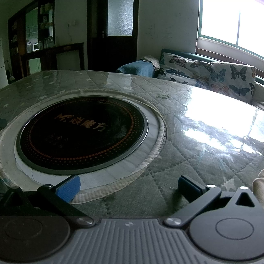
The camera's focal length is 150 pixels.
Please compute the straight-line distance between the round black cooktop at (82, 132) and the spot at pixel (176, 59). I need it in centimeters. 159.6
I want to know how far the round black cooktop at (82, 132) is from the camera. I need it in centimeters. 22.2
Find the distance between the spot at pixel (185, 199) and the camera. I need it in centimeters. 13.3
